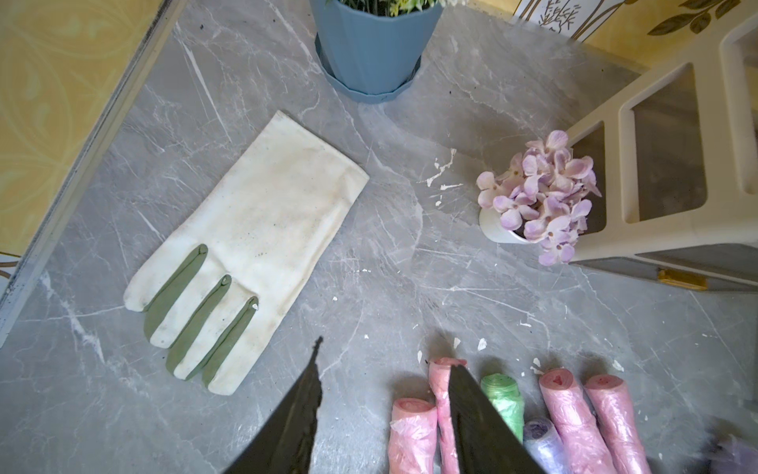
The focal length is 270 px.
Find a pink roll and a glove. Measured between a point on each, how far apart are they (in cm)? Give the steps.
Pink roll: pixel (588, 453), depth ≈ 25.5 cm
Glove: pixel (217, 287), depth ≈ 25.9 cm
Offset across the image ≈ 38.9 cm
Depth offset = 25.9 - 25.5 = 0.4 cm
Distance = √(offset across the image² + depth offset²) = √(38.9² + 0.4²) = 38.9 cm
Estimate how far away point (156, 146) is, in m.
0.289
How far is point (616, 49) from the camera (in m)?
0.408
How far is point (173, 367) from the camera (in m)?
0.242
